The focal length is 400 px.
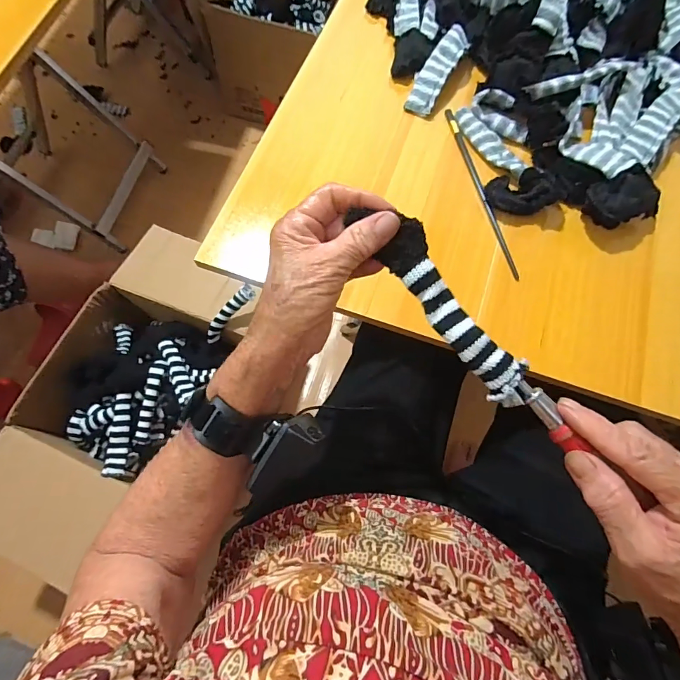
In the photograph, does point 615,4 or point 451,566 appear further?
point 615,4

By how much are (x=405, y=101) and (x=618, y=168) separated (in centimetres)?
25.1

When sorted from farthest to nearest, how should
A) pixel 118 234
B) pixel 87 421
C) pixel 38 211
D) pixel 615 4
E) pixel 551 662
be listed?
pixel 38 211 > pixel 118 234 > pixel 87 421 > pixel 615 4 > pixel 551 662

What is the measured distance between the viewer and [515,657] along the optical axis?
25.2cm

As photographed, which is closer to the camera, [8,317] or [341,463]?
[341,463]

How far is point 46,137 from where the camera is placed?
3.593 feet

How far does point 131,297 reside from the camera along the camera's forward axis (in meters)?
0.729

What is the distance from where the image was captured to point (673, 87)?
461 millimetres

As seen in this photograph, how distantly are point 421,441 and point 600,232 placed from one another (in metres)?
0.301

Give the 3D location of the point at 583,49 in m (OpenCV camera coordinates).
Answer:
(0.300, -0.359, 0.491)

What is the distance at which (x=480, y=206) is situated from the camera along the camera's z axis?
443 millimetres

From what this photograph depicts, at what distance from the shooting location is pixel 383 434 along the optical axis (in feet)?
1.354

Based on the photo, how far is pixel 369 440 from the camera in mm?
413

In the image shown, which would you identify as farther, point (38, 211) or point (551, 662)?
point (38, 211)

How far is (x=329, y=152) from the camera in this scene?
47.2 centimetres

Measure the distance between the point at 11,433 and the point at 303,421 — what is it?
57.5cm

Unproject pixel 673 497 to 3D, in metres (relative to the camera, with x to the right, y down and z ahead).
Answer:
(0.182, 0.086, 0.218)

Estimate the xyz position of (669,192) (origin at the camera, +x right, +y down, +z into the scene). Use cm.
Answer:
(37.5, -16.8, 45.3)

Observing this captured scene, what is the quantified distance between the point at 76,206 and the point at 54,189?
67 mm

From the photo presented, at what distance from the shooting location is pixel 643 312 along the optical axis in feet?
1.325

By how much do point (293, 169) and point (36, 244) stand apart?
0.872m

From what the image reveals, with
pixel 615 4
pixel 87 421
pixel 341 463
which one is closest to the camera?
pixel 341 463

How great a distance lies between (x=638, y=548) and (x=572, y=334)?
21.7 cm
